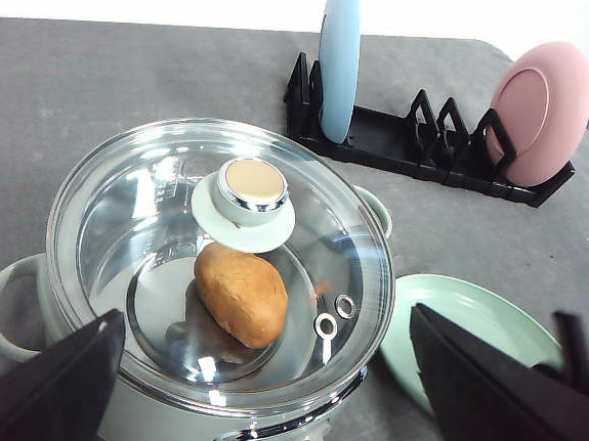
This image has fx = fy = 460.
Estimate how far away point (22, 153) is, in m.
0.503
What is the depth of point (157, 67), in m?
0.675
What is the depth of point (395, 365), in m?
0.461
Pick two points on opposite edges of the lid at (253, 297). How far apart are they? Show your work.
Actual size: about 23.5 cm
Opposite edges: (94, 151), (346, 382)
Size in the image = sqrt((346 - 94)^2 + (382 - 151)^2) = 342 px
